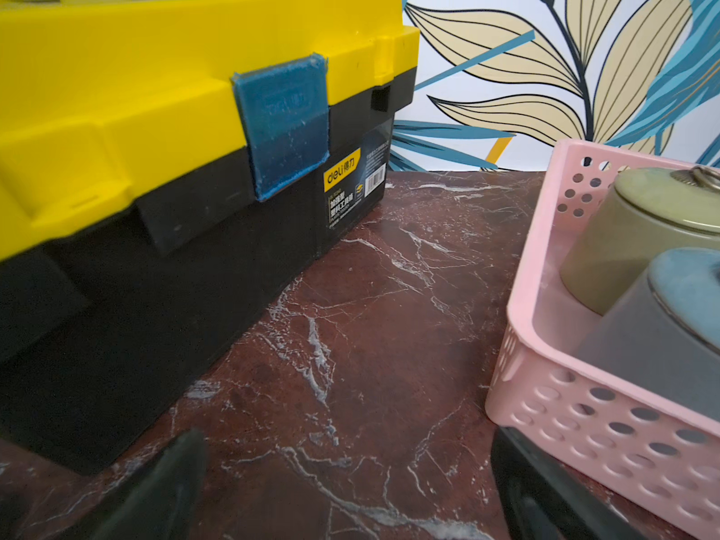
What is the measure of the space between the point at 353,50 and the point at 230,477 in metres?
0.243

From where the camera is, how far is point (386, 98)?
250 millimetres

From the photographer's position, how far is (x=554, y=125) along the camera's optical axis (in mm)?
431

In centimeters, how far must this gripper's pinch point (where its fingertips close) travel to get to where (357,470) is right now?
9.1

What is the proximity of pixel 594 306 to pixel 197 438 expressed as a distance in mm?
282

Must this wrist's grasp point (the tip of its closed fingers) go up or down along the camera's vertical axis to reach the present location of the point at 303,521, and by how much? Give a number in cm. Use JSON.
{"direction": "down", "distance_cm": 6.8}

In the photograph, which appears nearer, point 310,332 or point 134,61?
point 134,61

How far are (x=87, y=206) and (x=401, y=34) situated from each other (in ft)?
0.780

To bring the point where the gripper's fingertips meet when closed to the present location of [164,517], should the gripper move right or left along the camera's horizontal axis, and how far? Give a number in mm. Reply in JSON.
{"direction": "left", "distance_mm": 47}

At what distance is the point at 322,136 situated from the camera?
188 mm

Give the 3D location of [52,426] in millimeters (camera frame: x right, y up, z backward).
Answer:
(-128, -61, -120)

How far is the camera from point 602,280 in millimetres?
235

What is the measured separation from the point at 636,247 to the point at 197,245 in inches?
10.80

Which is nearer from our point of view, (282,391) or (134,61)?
(134,61)

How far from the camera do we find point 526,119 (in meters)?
0.423

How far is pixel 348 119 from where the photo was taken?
21.1cm

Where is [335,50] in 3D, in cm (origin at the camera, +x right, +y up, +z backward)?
(-1.5, 12.2, -17.9)

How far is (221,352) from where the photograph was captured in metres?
0.204

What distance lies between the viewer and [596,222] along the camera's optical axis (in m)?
0.237

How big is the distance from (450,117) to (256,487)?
1.413 feet

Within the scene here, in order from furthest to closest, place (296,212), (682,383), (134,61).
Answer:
(296,212) → (682,383) → (134,61)

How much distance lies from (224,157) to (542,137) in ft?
1.513

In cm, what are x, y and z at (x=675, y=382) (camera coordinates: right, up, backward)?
(15.0, -5.0, -15.1)

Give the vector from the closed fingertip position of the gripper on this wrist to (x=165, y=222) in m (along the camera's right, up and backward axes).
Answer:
(-0.076, 0.068, -0.025)

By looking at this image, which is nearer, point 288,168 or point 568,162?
point 288,168

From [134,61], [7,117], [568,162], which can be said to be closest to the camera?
[7,117]

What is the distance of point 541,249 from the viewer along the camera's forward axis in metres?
0.177
